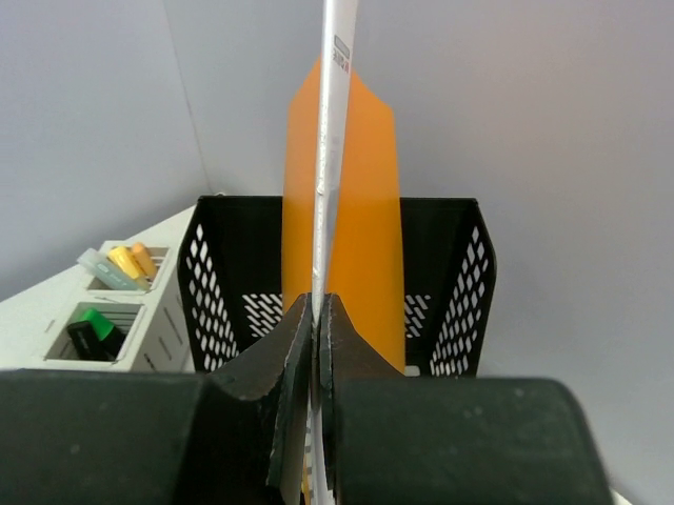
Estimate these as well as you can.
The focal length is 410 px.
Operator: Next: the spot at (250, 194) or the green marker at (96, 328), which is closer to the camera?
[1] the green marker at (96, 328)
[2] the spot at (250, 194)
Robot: 1
